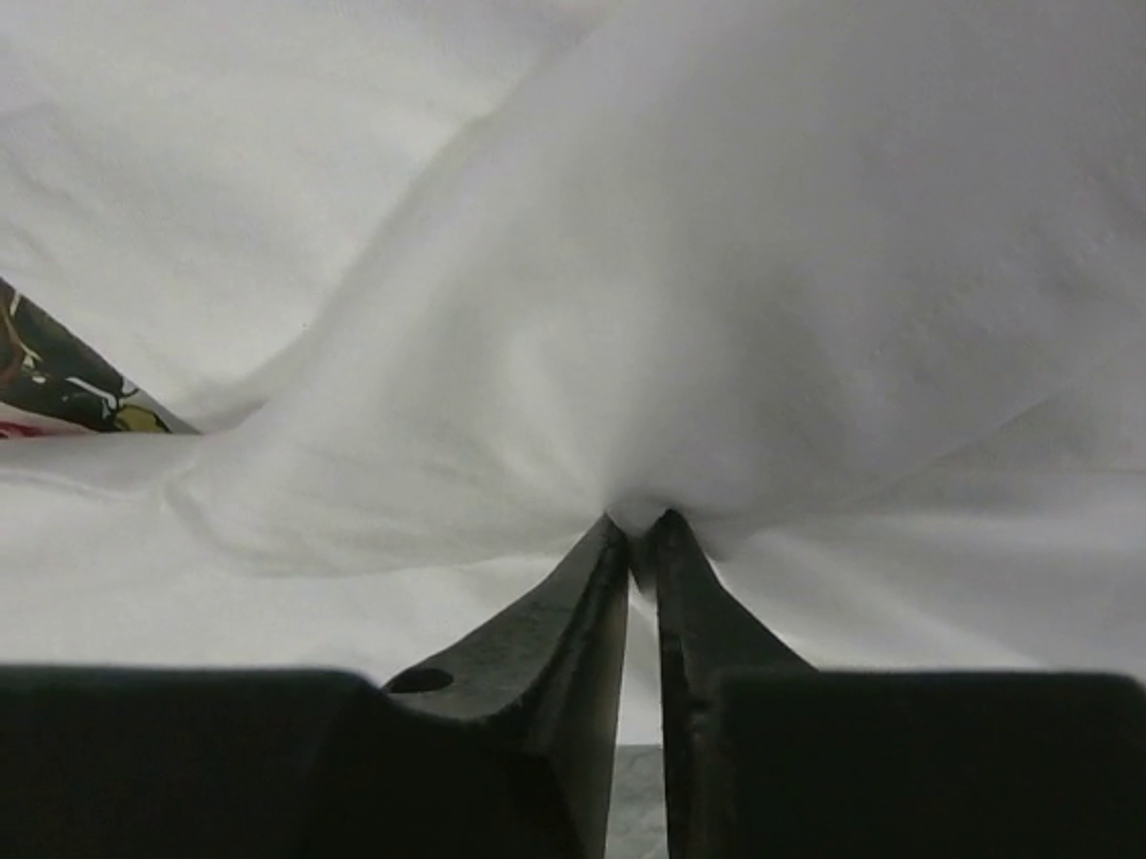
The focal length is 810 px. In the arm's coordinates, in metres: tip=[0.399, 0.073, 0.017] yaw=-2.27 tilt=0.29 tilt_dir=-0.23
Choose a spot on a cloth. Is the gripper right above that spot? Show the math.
Cloth: pixel (889, 262)
Going straight down, the gripper lands at: (645, 523)
Gap right in the picture ≈ 0.039 m
Gap up in the picture ≈ 0.052 m
Picture right, in the arm's axes = (cos(yaw), sin(yaw)) = (cos(-2.27), sin(-2.27)) = (-0.644, -0.765)
Picture up, in the arm's axes = (-sin(yaw), cos(yaw)) = (0.765, -0.644)
Move = gap right × picture right + gap up × picture up = 0.039 × (-0.644, -0.765) + 0.052 × (0.765, -0.644) = (0.015, -0.063) m
Target = tip + move = (0.399, 0.073) + (0.015, -0.063) = (0.414, 0.010) m
Length of the move = √(0.015² + (-0.063)²) = 0.065 m
Lined up (within 0.02 m)? 0.065 ≥ 0.02, so no
